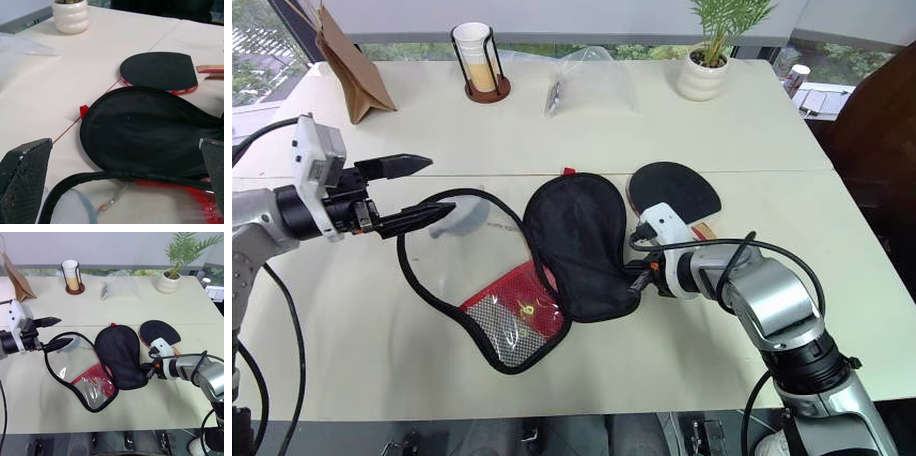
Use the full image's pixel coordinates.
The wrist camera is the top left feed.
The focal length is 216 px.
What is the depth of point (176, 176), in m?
0.243
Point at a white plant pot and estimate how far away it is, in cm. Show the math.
Location: (69, 16)
Edge pixels: (53, 16), (88, 16)
Size in pixels = 88 - 53 = 35 px
True size ~ 9.3 cm
Depth = focal length * true size / size in pixels = 216 * 9.3 / 35 = 57.4 cm
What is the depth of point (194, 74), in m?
0.399
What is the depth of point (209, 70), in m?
0.400
